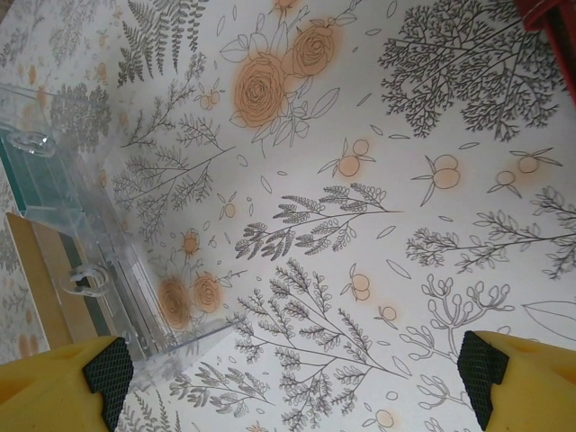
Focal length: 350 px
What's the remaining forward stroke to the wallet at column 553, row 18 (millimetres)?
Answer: 64 mm along the approach axis.
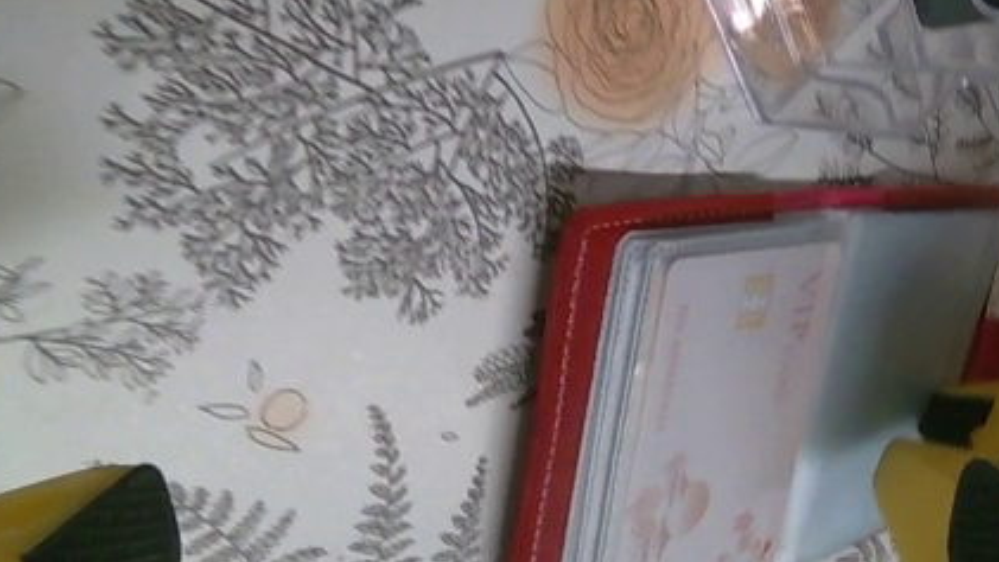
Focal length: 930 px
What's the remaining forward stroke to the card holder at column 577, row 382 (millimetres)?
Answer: 68 mm along the approach axis.
